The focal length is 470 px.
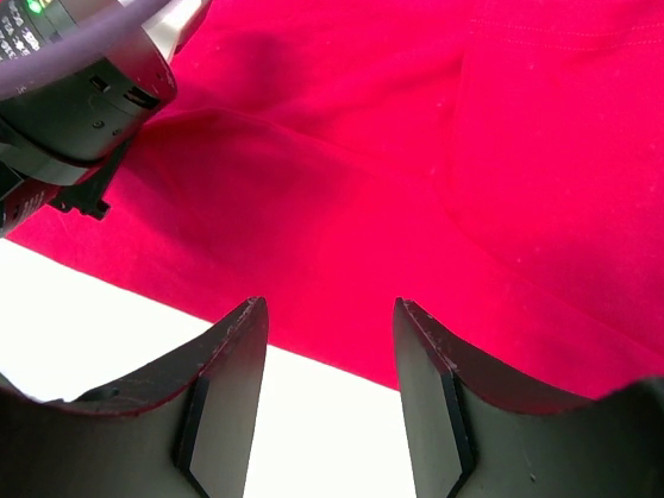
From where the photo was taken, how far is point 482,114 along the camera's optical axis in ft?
0.83

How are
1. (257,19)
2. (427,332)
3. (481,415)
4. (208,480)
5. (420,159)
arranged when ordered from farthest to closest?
(257,19), (420,159), (427,332), (208,480), (481,415)

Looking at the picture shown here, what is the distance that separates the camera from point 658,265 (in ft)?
0.73

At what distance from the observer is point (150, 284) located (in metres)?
0.35

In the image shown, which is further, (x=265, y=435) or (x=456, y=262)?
(x=265, y=435)

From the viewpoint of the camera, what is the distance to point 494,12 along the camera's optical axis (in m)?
0.25

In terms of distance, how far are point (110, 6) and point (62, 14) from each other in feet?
0.07

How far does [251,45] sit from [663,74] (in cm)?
23.5

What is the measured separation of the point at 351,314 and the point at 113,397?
0.718 feet

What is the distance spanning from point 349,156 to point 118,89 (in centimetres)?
15.3

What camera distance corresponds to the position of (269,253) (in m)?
0.31

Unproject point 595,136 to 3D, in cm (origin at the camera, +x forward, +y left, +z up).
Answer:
(23.2, -13.1, 5.6)

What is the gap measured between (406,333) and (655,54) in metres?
0.20

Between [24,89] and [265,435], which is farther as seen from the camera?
[265,435]

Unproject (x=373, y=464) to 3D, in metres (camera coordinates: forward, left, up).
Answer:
(0.284, -0.025, -0.130)

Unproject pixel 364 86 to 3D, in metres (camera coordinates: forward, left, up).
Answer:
(0.278, -0.020, 0.097)

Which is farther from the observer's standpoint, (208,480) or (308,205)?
(308,205)

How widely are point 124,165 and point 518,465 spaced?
362 mm

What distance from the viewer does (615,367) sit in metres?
0.23

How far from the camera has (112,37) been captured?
0.456 ft

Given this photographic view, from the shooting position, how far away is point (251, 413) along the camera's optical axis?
12.4 centimetres

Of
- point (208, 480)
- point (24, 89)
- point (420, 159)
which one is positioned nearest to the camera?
point (208, 480)

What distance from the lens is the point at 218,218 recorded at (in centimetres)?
32.2
